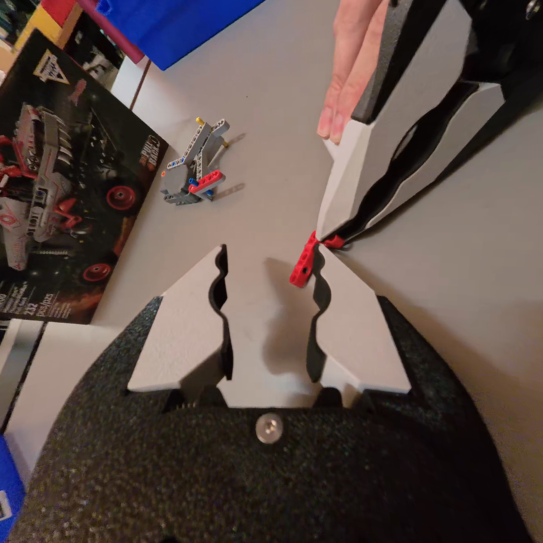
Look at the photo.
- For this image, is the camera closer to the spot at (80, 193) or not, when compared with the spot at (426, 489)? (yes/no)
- no
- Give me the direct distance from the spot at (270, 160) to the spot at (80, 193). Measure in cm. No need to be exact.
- 21 centimeters
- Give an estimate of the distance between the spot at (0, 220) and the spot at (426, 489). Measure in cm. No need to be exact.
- 34 centimeters
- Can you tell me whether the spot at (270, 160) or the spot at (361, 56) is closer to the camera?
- the spot at (361, 56)
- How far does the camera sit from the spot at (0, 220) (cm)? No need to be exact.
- 21 centimeters
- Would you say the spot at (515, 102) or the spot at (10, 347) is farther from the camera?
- the spot at (10, 347)
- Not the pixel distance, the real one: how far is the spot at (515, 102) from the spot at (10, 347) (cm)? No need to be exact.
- 68 centimeters
